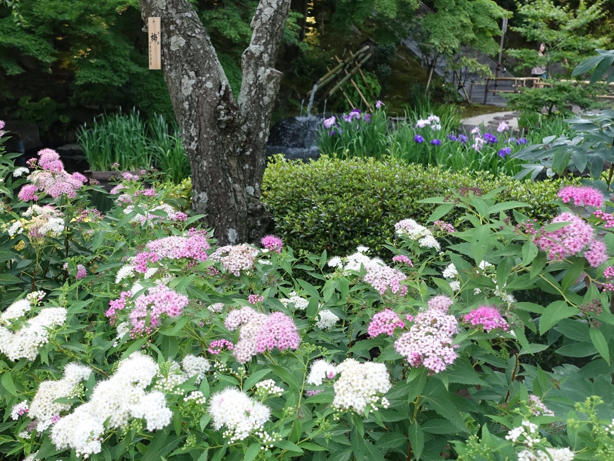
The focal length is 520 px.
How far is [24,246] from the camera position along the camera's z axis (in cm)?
216

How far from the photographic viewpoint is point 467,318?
1.07 m

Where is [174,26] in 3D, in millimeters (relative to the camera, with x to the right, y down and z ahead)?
(-712, -1088, 2828)

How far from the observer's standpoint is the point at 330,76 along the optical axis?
30.6ft

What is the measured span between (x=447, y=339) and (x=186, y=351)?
1.91 feet

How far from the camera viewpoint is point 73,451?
3.43ft

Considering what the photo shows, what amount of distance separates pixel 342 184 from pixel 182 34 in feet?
4.13

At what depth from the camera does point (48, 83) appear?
8000mm

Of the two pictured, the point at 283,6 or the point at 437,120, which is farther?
the point at 437,120

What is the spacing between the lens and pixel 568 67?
333 inches

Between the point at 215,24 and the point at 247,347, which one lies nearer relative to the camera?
the point at 247,347

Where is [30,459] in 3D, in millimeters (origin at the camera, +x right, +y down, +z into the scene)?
(-613, 506, 1124)

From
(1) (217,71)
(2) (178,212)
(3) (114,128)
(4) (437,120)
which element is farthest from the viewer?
(3) (114,128)

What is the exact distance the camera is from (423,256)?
8.08ft

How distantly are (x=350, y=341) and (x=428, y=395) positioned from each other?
0.40 meters

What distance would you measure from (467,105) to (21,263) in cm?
1036

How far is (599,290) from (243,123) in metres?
2.05

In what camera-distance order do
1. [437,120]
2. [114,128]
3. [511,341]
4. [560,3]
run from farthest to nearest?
1. [560,3]
2. [114,128]
3. [437,120]
4. [511,341]

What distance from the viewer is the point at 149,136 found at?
23.2 feet

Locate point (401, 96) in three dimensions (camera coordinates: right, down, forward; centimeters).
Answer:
(191, -271, 1076)

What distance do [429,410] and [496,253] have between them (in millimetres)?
395

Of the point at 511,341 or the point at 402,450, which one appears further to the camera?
the point at 511,341

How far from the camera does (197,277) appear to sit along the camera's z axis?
140 centimetres
